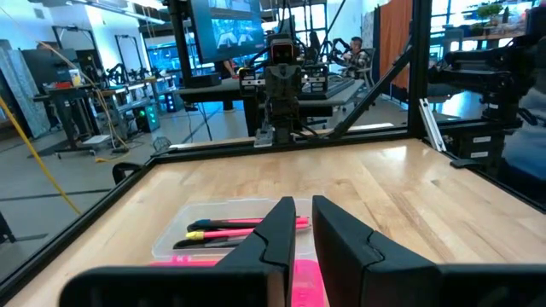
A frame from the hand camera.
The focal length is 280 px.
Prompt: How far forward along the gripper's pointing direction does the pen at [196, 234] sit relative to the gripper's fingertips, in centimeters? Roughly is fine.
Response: 23 cm

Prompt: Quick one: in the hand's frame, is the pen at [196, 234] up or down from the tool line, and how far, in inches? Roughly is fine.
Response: Down: 7 in

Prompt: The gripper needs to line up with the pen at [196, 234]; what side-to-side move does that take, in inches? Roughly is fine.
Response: Left: 5 in

